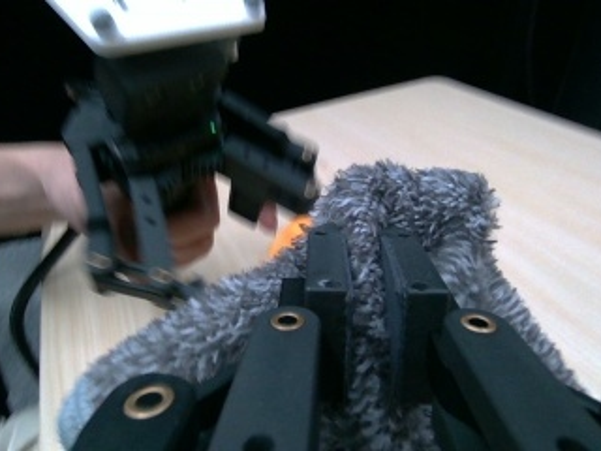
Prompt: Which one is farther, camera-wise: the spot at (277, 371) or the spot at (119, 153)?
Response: the spot at (119, 153)

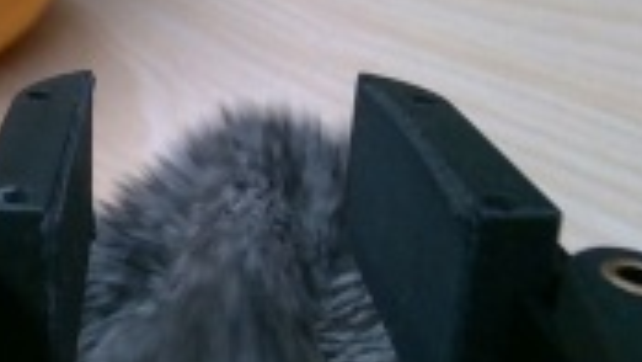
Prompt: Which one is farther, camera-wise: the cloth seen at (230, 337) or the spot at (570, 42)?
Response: the spot at (570, 42)

